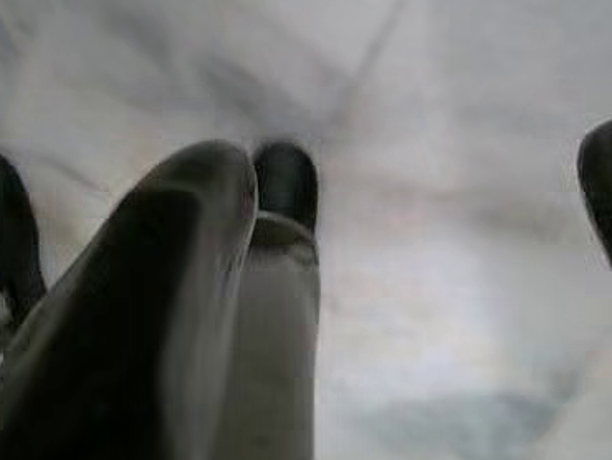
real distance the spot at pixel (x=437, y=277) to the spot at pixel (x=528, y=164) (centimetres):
13.0
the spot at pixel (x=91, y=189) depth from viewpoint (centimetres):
61.2
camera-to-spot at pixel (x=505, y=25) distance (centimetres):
55.6
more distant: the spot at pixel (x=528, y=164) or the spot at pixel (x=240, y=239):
spot at pixel (x=528, y=164)
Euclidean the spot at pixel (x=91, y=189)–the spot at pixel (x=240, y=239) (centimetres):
55.6
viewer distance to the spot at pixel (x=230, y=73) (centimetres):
57.9
